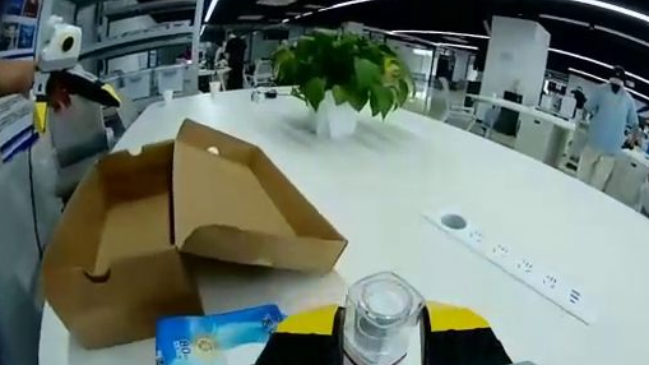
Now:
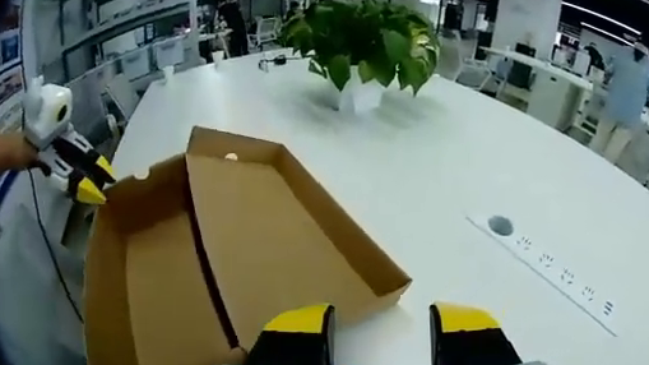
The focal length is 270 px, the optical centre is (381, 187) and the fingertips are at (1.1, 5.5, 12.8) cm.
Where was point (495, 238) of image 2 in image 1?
[447, 231]
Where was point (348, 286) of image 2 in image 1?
[295, 247]
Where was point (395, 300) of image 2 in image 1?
[335, 260]
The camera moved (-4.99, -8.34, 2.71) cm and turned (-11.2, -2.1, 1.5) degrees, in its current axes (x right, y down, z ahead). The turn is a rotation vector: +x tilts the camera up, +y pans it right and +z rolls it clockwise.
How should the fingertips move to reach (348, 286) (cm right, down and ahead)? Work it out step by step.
Same point in image 1: (295, 247)
Lens distortion: small
Corrected for the turn = (295, 247) rotated by (11.2, 2.1, -1.5) degrees = (309, 195)
Shift in y = 195 − 286 = -91 px
Pixels from centre = 195 − 187 = 8 px
Depth = (focal length × move down − pixels from centre × move ahead) / shift = (270 × (-8.34) − 8 × 2.71) / (-91) = (-2251.8 − 21.68) / (-91) = -2273.48 / (-91) = 25.0 cm
Right of the camera ≈ -3.2 cm
Down from the camera ≈ 9.6 cm
Offset = (right, down, depth) − fingertips = (-3.2, 9.6, 25.0) − (1.1, 5.5, 12.8) = (-4.3, 4.1, 12.2) cm
Would closing now pinch that exact spot? no
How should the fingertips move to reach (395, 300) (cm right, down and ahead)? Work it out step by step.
Same point in image 1: (335, 260)
Lens distortion: small
Corrected for the turn = (335, 260) rotated by (11.2, 2.1, -1.5) degrees = (348, 206)
Shift in y = 206 − 300 = -94 px
Pixels from centre = 206 − 187 = 19 px
Depth = (focal length × move down − pixels from centre × move ahead) / shift = (270 × (-8.34) − 19 × 2.71) / (-94) = (-2251.8 − 51.49) / (-94) = -2303.29 / (-94) = 24.5 cm
Right of the camera ≈ 1.3 cm
Down from the camera ≈ 10.9 cm
Offset = (right, down, depth) − fingertips = (1.3, 10.9, 24.5) − (1.1, 5.5, 12.8) = (0.2, 5.4, 11.7) cm
Would closing now pinch that exact spot? no
